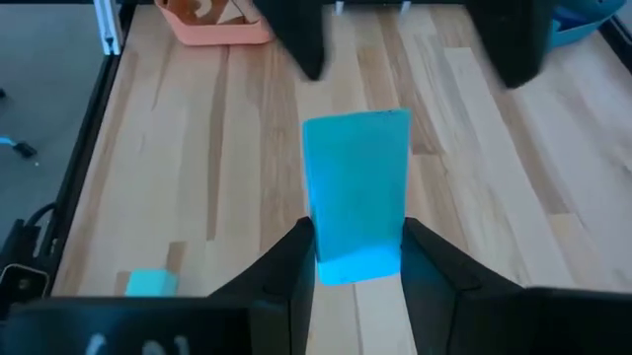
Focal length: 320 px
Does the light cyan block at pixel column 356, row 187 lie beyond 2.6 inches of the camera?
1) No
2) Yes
2
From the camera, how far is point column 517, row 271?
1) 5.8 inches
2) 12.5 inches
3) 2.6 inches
2
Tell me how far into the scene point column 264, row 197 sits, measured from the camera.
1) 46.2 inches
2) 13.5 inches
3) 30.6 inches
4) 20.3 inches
2
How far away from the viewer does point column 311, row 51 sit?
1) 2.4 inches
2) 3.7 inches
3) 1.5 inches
2
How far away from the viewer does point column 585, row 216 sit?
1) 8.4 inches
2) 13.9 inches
2
